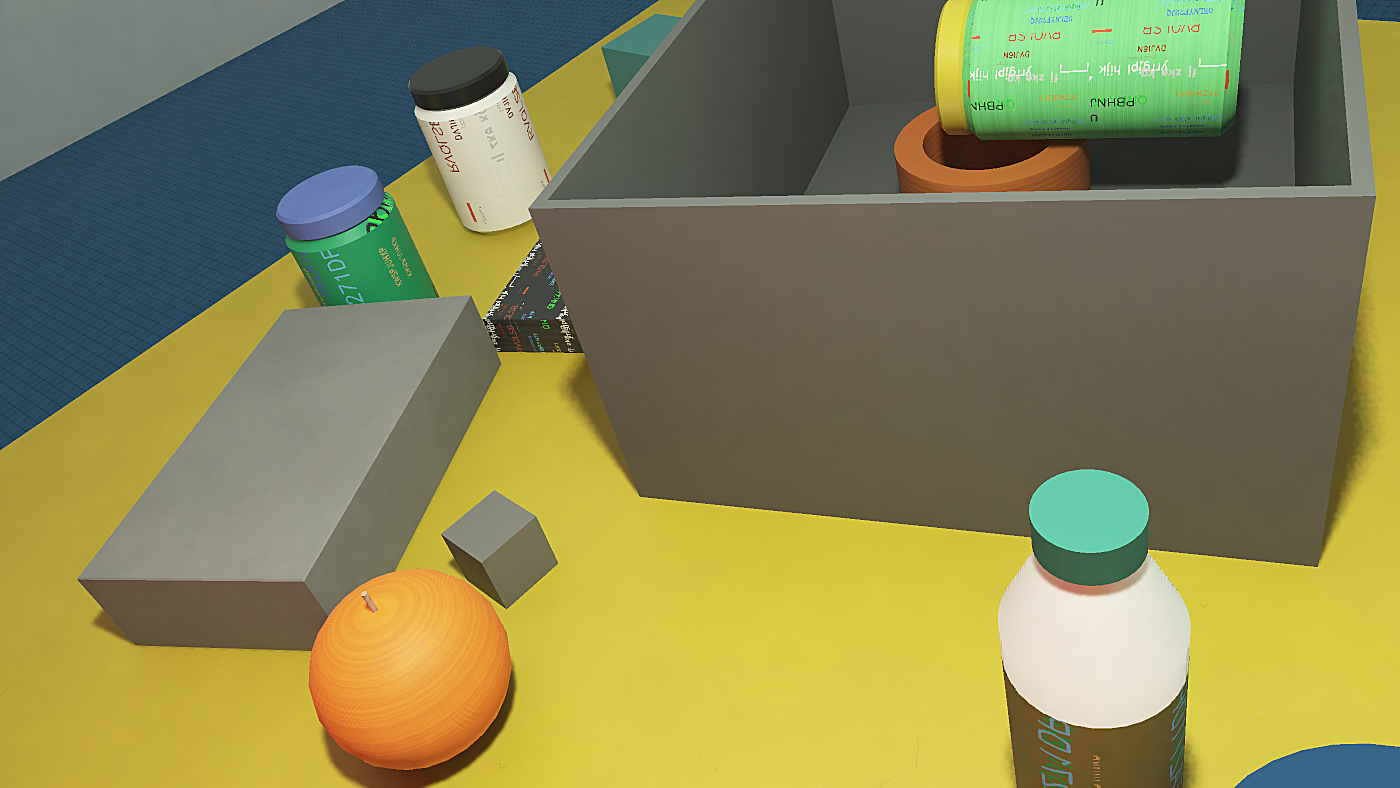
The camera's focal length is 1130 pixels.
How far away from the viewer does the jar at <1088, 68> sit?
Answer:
57.3 cm
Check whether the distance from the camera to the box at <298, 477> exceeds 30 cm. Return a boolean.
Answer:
true
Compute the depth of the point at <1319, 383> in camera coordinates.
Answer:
39.0 cm
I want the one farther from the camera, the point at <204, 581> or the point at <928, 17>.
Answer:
the point at <928, 17>
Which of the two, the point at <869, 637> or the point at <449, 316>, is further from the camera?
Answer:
the point at <449, 316>
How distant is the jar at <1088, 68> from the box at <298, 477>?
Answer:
44.5 cm
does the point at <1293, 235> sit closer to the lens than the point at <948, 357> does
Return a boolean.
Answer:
true
